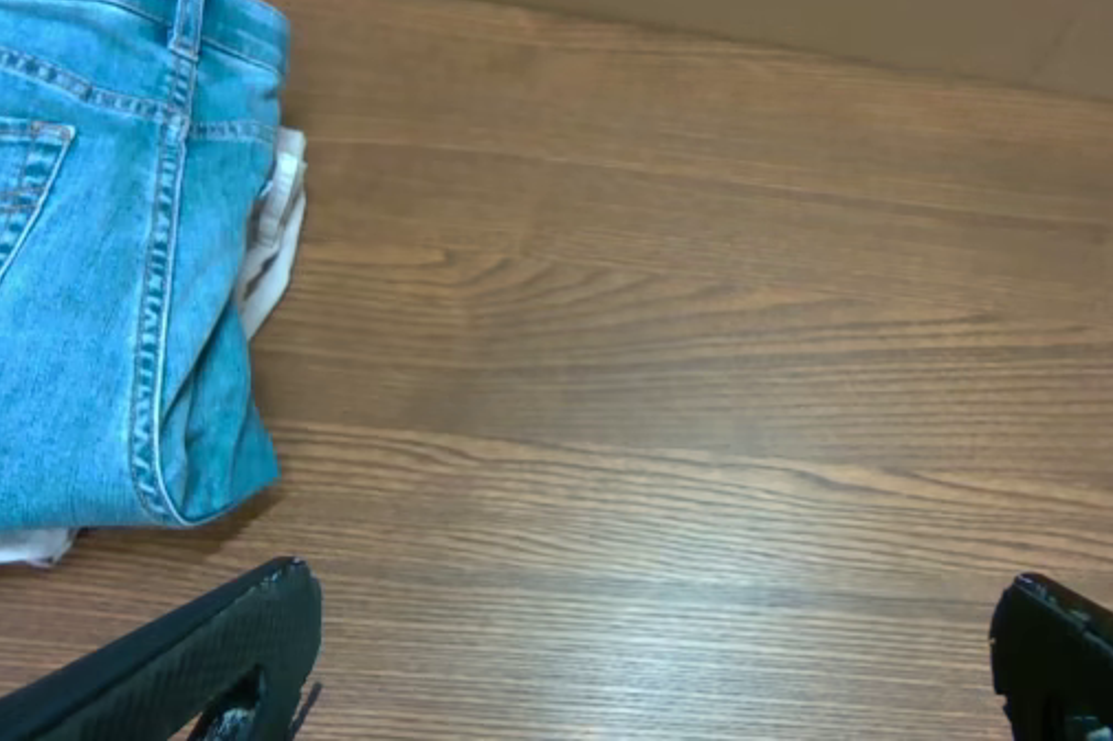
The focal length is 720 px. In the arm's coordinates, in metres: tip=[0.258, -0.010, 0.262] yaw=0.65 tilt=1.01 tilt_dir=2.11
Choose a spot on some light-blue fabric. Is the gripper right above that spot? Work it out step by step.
Light-blue fabric: pixel (119, 56)
Spot straight below the gripper: (558, 724)
Offset right in the picture ≈ -0.237 m
Offset up in the picture ≈ 0.275 m
Picture right, in the arm's axes = (cos(yaw), sin(yaw)) = (cos(0.65), sin(0.65)) = (0.796, 0.605)
Picture up, in the arm's axes = (-sin(yaw), cos(yaw)) = (-0.605, 0.796)
Move = offset right * picture right + offset up * picture up = -0.237 * (0.796, 0.605) + 0.275 * (-0.605, 0.796) = (-0.355, 0.076) m
New position = tip + move = (0.258, -0.010) + (-0.355, 0.076) = (-0.097, 0.066) m
Distance to move = sqrt((-0.355)^2 + 0.076^2) = 0.363 m
Lined up (within 0.02 m)? 0.363 >= 0.02, so no
